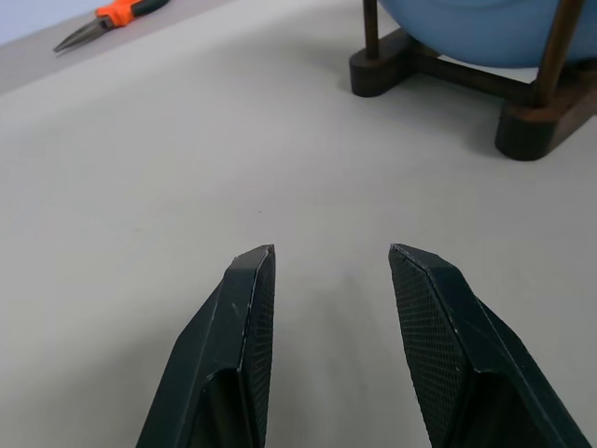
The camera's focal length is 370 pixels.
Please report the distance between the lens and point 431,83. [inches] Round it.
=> 8 in
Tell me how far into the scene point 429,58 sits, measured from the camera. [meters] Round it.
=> 0.20 m
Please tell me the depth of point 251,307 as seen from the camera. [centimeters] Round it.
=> 7 cm
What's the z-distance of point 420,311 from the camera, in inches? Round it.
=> 3 in
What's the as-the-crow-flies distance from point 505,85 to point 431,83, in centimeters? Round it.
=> 4 cm
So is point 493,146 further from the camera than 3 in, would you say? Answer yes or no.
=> Yes
